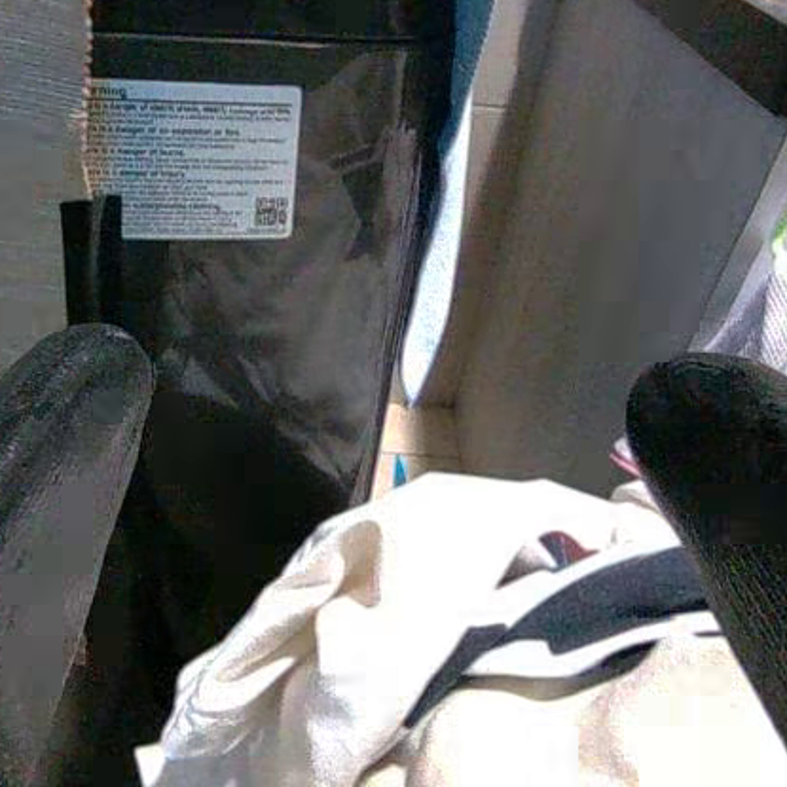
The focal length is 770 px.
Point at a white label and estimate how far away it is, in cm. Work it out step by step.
Location: (198, 156)
Opposite edges: (89, 157), (297, 166)
Apparent span = sqrt((297 - 89)**2 + (166 - 157)**2) = 208 px
Actual span ~ 6.1 cm
Distance = focal length * actual span / apparent span = 770 * 6.1 / 208 = 22.6 cm
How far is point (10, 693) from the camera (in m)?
0.066
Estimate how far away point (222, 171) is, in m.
0.227
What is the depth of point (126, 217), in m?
0.226
